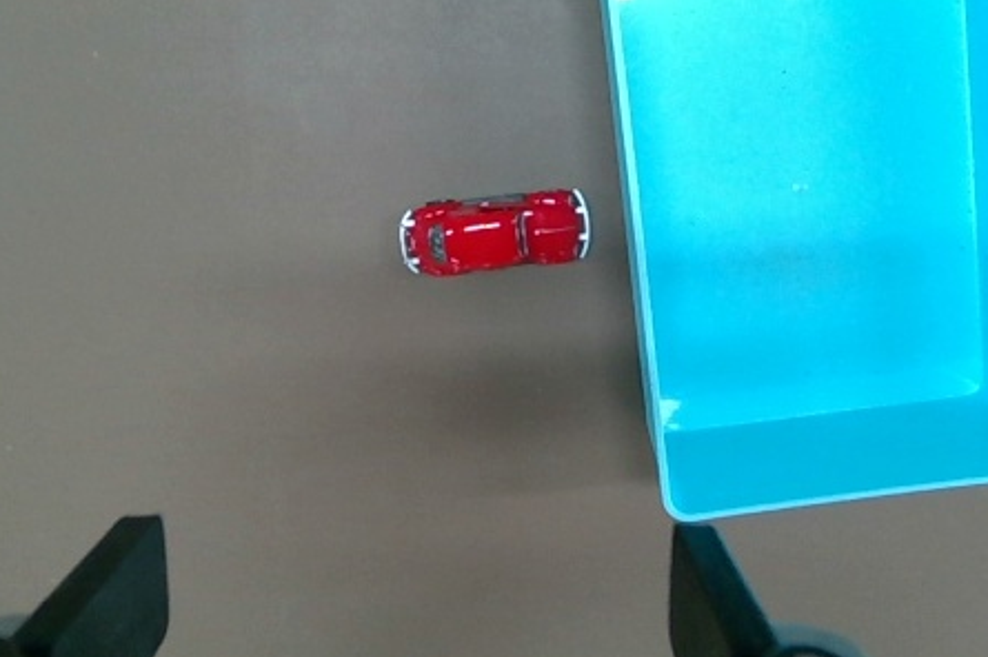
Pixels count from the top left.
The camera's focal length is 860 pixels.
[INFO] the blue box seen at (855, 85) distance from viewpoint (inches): 20.7
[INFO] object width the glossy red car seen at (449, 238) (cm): 4.1
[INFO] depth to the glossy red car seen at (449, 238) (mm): 502
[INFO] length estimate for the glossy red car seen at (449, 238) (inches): 4.6
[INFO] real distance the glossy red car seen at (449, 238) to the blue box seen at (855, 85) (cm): 26.7
